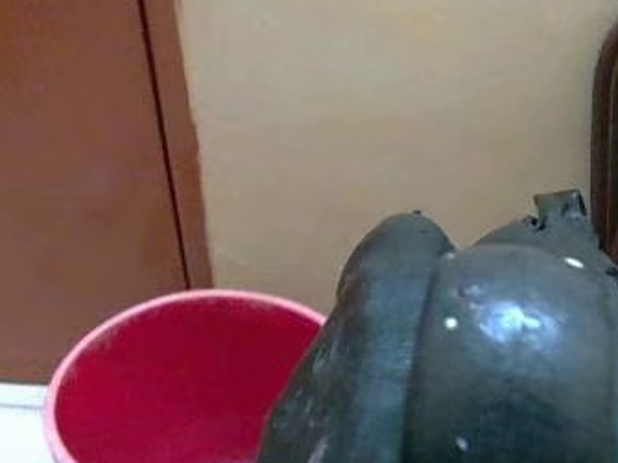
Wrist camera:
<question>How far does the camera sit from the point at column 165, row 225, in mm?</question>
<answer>Approximately 913mm</answer>
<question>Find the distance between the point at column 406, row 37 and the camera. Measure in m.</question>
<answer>Approximately 0.721m</answer>
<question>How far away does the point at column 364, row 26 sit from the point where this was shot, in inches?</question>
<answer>Approximately 28.5in</answer>
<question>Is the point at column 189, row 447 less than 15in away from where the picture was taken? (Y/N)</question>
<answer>N</answer>
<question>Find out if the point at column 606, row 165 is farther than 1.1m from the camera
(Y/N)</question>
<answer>N</answer>
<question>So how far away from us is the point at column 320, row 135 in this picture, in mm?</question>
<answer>Approximately 808mm</answer>
